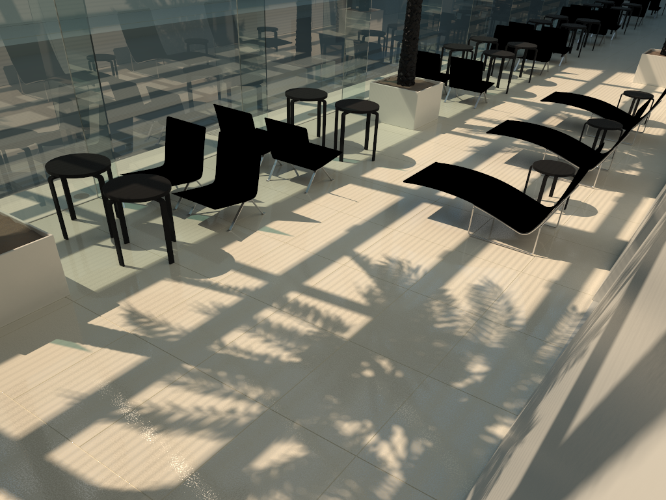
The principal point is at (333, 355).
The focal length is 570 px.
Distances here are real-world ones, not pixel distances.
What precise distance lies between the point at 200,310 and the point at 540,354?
127 inches

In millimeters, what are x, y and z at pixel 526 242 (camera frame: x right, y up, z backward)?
(2369, 1384, -6943)

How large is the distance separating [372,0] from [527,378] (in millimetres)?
8989

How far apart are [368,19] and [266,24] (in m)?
2.24

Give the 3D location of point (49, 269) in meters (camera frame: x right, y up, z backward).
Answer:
(-2.65, 0.81, -5.31)

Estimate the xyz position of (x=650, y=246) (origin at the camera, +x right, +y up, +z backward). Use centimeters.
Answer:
(151, 52, -271)

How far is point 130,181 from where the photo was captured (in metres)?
5.94

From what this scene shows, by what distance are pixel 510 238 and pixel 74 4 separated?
547 cm

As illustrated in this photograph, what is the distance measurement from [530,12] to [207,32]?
13735 mm

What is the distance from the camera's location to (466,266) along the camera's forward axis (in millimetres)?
6402

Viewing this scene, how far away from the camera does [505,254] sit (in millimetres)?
6678

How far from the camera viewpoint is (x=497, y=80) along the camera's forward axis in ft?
45.0

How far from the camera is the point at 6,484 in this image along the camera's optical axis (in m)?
3.79

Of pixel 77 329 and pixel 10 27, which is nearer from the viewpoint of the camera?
pixel 77 329

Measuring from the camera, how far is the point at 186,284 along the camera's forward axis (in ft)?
19.2

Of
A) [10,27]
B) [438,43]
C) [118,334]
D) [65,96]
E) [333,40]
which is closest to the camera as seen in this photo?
[118,334]

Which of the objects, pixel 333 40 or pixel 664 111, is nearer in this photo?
pixel 333 40

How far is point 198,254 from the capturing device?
6.35 meters

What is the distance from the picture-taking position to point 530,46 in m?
13.2

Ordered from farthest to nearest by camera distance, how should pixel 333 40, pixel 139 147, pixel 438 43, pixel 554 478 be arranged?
pixel 438 43, pixel 333 40, pixel 139 147, pixel 554 478

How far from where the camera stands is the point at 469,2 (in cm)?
1387

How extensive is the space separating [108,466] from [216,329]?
1724 millimetres

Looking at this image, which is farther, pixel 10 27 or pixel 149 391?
pixel 10 27
